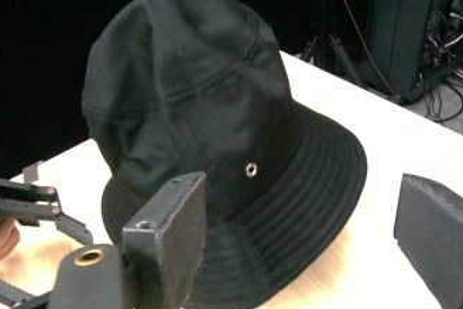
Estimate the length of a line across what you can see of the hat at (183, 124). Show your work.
Real size ≈ 21.2 cm
Edge pixels: (107, 26), (299, 273)
Size in pixels = √((299 - 107)² + (273 - 26)²) = 313 px
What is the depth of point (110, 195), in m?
0.32
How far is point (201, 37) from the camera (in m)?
0.19
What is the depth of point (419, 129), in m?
0.44
